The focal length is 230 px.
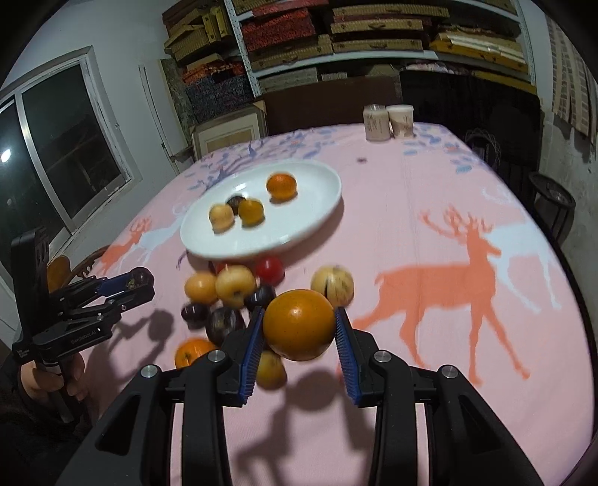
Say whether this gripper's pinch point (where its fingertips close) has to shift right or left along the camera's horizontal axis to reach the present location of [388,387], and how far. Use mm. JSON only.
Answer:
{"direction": "right", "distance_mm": 25}

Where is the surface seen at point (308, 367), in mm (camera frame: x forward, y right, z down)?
(174, 7, 93)

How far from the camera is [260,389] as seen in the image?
16.7 cm

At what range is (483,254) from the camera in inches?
7.96

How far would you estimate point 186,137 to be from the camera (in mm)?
1493

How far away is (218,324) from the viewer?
20.1 centimetres

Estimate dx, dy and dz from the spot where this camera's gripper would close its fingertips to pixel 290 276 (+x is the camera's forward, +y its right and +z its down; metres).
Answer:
(0.125, -0.012, -0.012)

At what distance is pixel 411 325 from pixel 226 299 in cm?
17.7

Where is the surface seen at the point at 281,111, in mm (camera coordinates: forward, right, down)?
(1267, -123, -917)

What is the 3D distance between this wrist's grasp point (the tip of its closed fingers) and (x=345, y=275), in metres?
0.087

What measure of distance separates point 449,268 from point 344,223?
0.482 feet

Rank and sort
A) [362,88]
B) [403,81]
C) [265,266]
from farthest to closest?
[362,88]
[403,81]
[265,266]

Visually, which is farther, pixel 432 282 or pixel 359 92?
pixel 359 92

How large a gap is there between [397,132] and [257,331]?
1.913 feet

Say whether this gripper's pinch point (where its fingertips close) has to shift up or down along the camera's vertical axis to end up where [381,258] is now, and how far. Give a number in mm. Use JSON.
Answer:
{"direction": "up", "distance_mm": 33}

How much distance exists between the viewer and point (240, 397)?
0.060 meters

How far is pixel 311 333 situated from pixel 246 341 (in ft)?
0.102

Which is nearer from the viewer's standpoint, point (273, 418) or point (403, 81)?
point (273, 418)

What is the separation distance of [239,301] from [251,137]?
1445mm

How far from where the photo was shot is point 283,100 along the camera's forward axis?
1.216m

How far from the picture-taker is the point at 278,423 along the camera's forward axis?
14.3 cm

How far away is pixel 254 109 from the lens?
4.164 feet

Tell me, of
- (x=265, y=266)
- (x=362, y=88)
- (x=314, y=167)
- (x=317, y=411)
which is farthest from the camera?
(x=362, y=88)

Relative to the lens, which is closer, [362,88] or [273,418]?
[273,418]

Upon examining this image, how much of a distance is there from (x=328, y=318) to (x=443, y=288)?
152 mm

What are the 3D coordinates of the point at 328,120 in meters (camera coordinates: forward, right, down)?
(1.240, 0.172, -0.828)

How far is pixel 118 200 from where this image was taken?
1.095m
